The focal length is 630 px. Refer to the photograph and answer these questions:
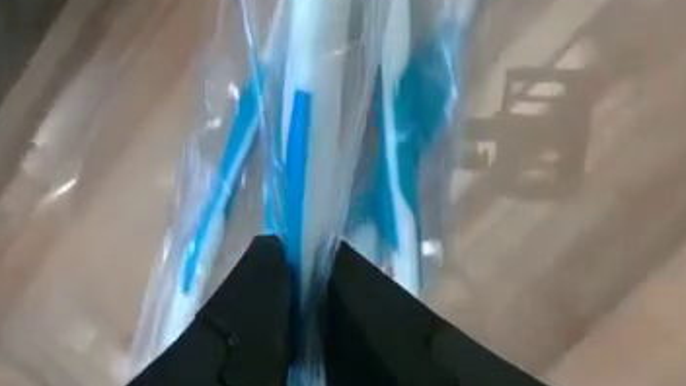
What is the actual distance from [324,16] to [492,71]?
50mm

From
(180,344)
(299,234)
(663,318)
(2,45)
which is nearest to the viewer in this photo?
(180,344)

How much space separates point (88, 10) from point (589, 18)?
0.396 ft

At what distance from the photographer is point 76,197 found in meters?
0.168

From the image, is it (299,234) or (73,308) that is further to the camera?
(73,308)

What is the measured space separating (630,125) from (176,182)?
11.1 centimetres

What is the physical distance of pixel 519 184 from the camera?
16.0 centimetres

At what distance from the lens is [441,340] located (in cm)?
7.3

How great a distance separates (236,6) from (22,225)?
0.089m

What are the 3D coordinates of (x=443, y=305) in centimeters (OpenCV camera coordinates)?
(2.5, 2.9, 17.0)

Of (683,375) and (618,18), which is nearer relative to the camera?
(618,18)

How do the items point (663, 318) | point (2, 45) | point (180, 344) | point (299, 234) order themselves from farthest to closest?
point (663, 318)
point (2, 45)
point (299, 234)
point (180, 344)

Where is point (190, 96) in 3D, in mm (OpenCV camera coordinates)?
(-40, -25, 158)

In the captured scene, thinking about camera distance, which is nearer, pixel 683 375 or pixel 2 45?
pixel 2 45

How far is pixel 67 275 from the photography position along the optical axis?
0.573ft

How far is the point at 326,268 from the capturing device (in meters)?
0.095

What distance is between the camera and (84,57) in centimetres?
15.8

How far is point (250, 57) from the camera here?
0.149 metres

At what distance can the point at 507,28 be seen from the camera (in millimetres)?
150

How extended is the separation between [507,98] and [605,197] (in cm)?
3.3

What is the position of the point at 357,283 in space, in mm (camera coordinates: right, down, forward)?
(2, 12, 89)

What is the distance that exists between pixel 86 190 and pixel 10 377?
69mm

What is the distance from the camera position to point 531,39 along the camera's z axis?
0.151m
